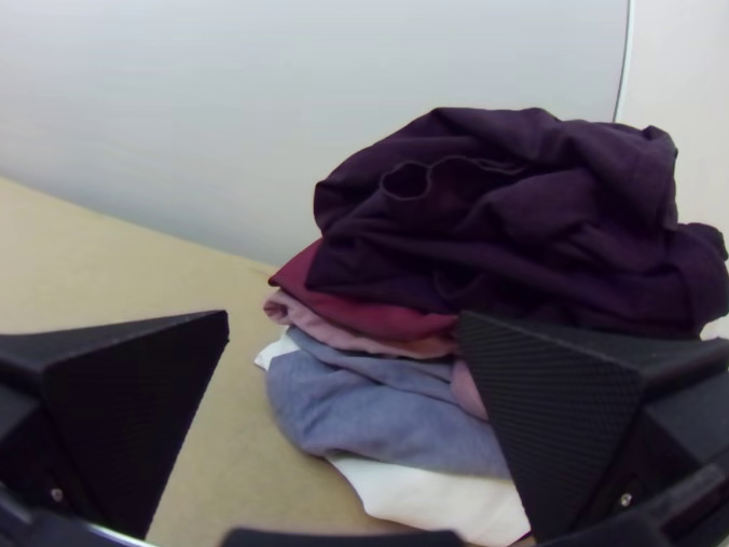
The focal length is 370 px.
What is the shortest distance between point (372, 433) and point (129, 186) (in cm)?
56.6

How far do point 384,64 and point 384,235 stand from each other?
1.323 ft

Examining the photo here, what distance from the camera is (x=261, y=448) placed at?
9.28 inches

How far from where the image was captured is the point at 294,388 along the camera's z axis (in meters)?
0.256

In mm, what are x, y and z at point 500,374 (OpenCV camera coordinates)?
(33, 25, 84)

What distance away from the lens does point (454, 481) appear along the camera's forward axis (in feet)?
0.632

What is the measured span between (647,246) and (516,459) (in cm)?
13.0

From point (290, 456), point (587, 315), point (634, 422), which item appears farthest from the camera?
point (290, 456)

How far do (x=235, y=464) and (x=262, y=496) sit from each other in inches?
1.20

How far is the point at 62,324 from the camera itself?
0.821 feet

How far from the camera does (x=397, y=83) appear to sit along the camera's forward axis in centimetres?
51.6

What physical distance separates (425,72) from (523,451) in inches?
22.34

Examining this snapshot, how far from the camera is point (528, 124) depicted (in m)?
0.184

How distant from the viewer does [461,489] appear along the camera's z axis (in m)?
0.191

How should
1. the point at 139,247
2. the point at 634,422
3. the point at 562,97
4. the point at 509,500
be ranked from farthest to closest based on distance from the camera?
1. the point at 562,97
2. the point at 139,247
3. the point at 509,500
4. the point at 634,422

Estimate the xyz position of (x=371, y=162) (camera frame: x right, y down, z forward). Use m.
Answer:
(0.005, -0.076, 0.246)

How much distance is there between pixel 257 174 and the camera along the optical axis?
55.0 centimetres

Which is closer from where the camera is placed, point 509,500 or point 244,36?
point 509,500

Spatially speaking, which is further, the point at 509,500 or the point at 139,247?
the point at 139,247

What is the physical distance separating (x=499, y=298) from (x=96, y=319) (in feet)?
1.104

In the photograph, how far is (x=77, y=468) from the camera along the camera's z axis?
0.042 metres

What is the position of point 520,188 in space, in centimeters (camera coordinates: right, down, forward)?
(7.9, -4.1, 17.2)

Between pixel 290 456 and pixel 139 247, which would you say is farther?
pixel 139 247
